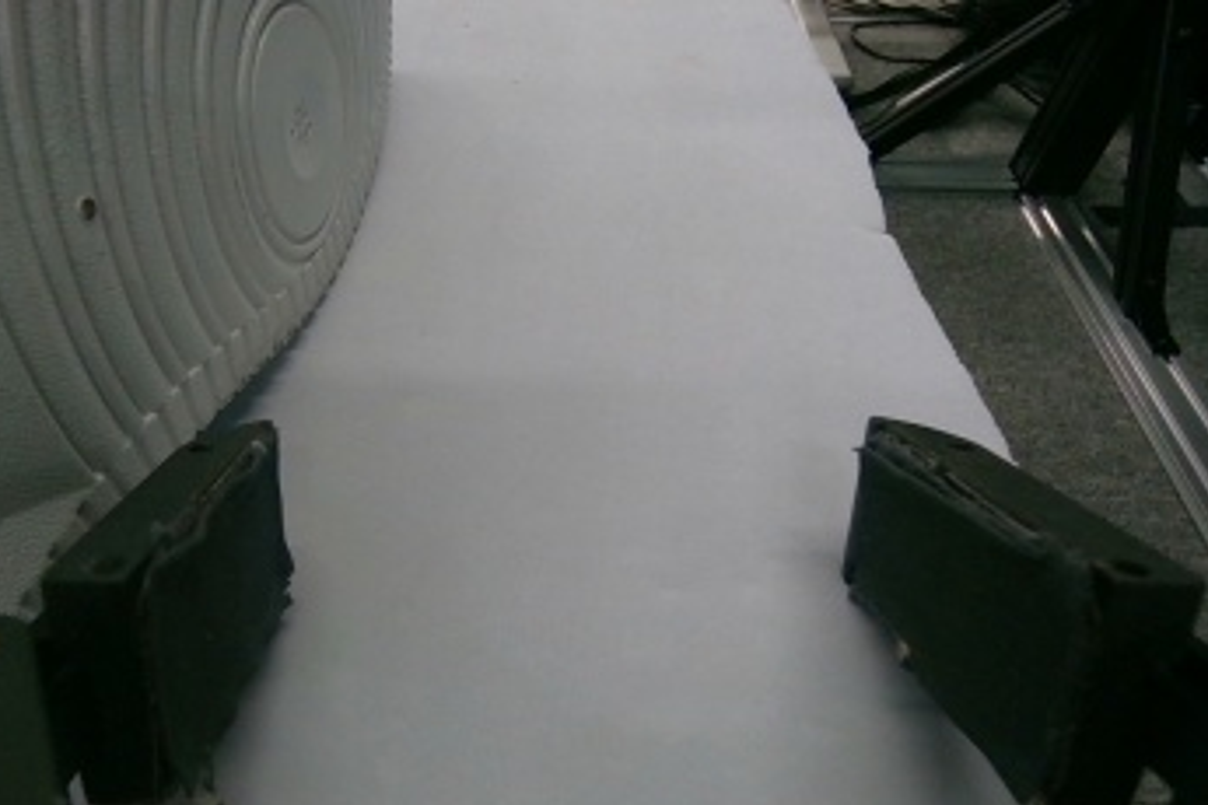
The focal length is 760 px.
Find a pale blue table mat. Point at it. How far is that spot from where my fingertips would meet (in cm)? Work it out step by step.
Where the fingertips would meet: pixel (559, 463), depth ~ 11.2 cm
Pale blue table mat: pixel (600, 351), depth ~ 13.0 cm
Forward = object depth - fingertip depth = 13.0 - 11.2 = 1.8 cm
Right of the fingertips ~ 0.8 cm
Down from the fingertips ~ -1.8 cm
Total distance = sqrt(forward**2 + right**2 + down**2) = sqrt(1.8**2 + 0.8**2 + (-1.8)**2) = 2.7 cm
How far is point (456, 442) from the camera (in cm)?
12.0
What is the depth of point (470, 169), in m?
0.165
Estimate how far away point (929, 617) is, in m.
0.077
